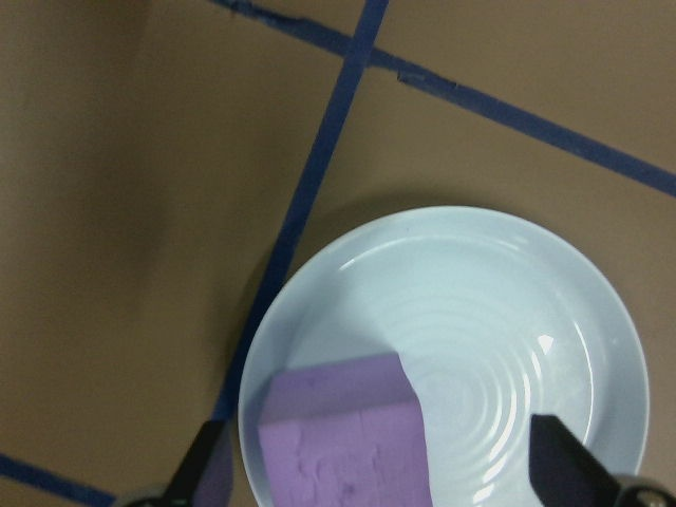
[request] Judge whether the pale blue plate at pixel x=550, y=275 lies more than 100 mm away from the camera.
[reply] Yes.
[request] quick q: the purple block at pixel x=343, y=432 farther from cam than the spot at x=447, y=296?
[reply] No.
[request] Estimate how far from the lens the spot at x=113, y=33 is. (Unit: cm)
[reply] 22.6 cm.
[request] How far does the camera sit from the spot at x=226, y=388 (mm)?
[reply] 241 mm.
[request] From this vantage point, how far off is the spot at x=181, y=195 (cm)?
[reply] 23.4 cm.
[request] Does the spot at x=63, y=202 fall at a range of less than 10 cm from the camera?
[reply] No.
